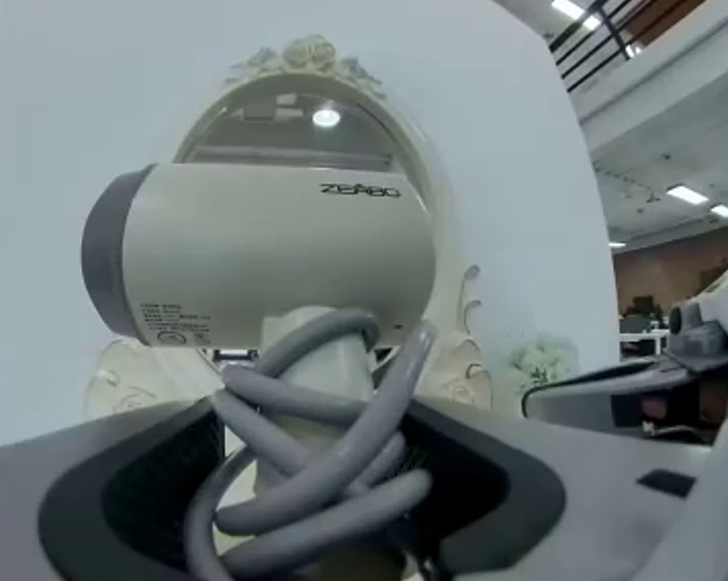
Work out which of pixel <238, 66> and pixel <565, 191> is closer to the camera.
It's pixel <238, 66>.
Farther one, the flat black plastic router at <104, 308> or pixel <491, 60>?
I don't see the flat black plastic router anywhere in the frame.
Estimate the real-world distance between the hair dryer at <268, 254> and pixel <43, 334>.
That's roughly 52.6 centimetres.
